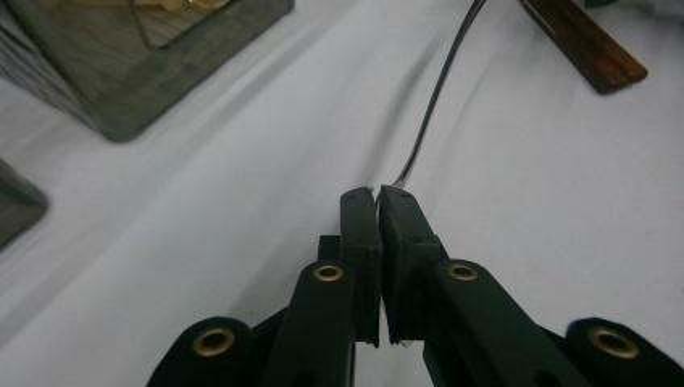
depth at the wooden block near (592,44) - 22.9 cm
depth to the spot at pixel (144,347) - 12.6 cm
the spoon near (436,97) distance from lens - 20.5 cm
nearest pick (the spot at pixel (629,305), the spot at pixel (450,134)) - the spot at pixel (629,305)
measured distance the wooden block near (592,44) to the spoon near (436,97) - 12.1 cm
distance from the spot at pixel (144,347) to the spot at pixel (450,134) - 17.1 cm
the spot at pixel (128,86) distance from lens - 15.2 cm
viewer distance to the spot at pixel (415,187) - 17.2 cm
